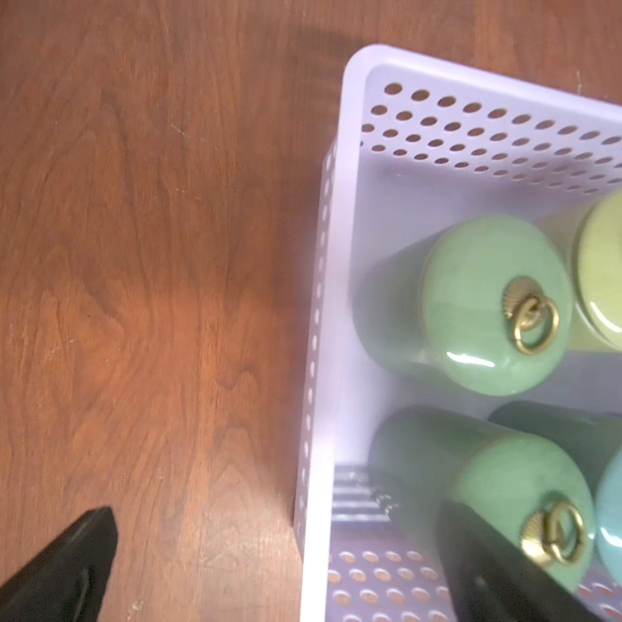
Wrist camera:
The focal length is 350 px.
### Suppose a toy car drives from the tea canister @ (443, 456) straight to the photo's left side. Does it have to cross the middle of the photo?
Yes

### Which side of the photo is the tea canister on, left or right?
Right

